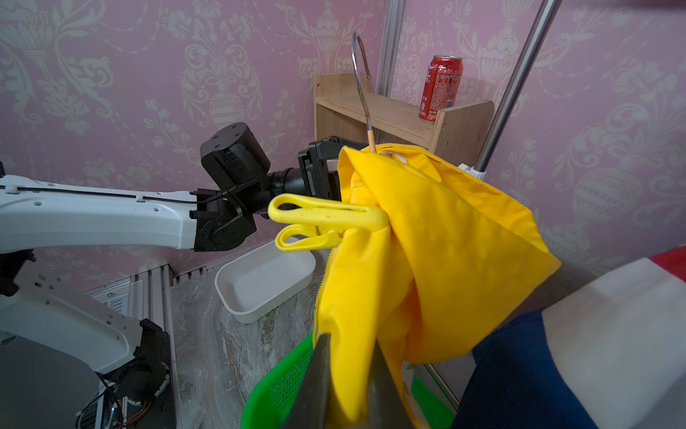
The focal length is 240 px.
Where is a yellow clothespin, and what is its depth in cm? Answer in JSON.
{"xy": [370, 218], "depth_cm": 9.8}
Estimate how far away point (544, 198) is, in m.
0.508
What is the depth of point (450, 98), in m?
0.481
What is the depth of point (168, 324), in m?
0.584
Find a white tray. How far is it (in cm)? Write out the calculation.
Location: (263, 277)
Endpoints: (249, 252), (283, 302)
Apparent span = √((283 - 249)² + (302 - 252)²) = 60 px
Physical span ≈ 17.4 cm
Depth = focal length · physical span / apparent span = 240 · 17.4 / 60 = 69.6 cm
